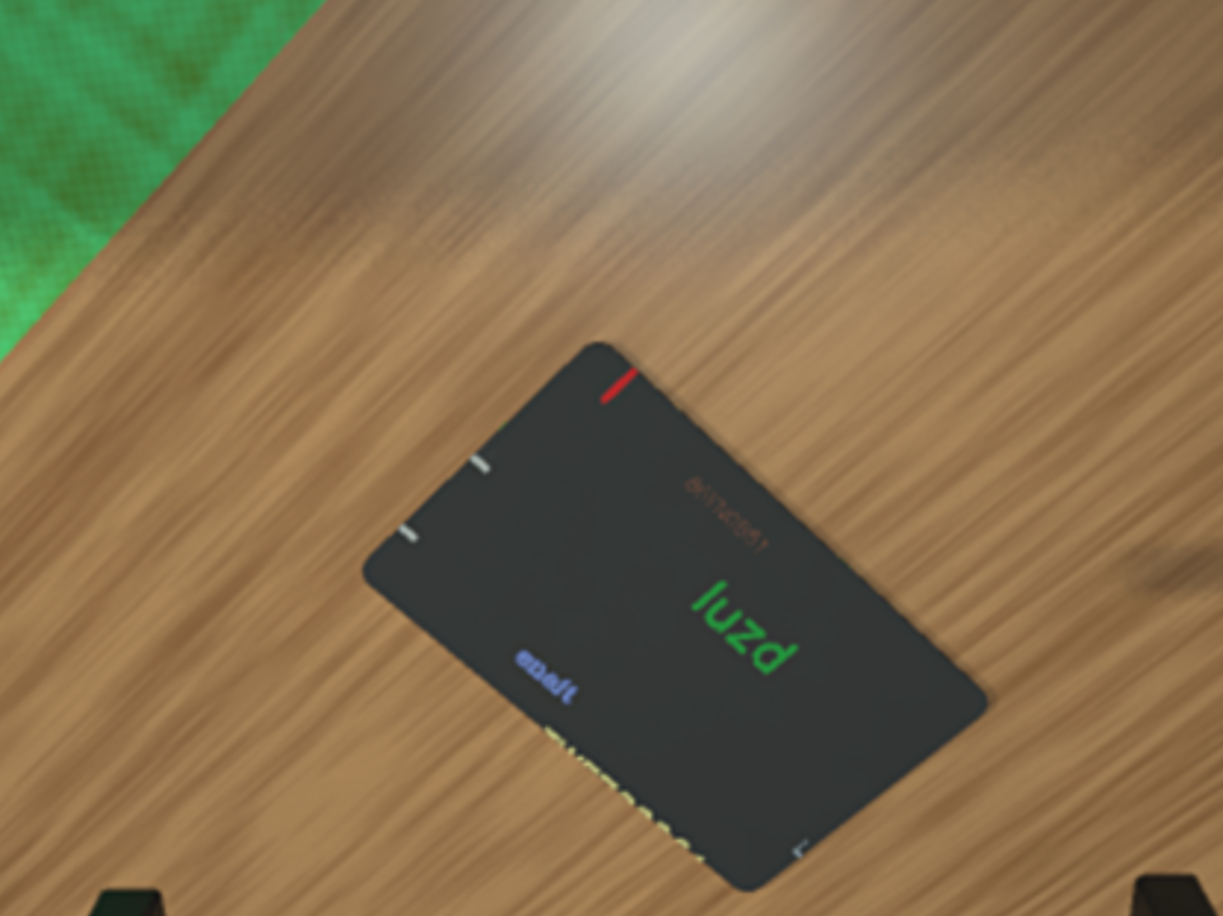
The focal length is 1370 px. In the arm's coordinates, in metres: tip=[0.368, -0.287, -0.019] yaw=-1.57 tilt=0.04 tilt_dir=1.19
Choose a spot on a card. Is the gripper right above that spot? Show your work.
Card: pixel (673, 622)
Spot straight below the gripper: (657, 612)
Error right in the image ~ 0.003 m
Error up in the image ~ -0.002 m
Image right, in the arm's axes = (cos(yaw), sin(yaw)) = (cos(-1.57), sin(-1.57)) = (0.001, -1.000)
Image up, in the arm's axes = (-sin(yaw), cos(yaw)) = (1.000, 0.001)
Move = error right * image right + error up * image up = 0.003 * (0.001, -1.000) + (-0.002) * (1.000, 0.001) = (-0.002, -0.003) m
Goal = tip + move = (0.368, -0.287) + (-0.002, -0.003) = (0.366, -0.290) m
Length of the move = sqrt((-0.002)**2 + (-0.003)**2) = 0.004 m
Lined up (within 0.02 m)? 0.004 < 0.02, so yes
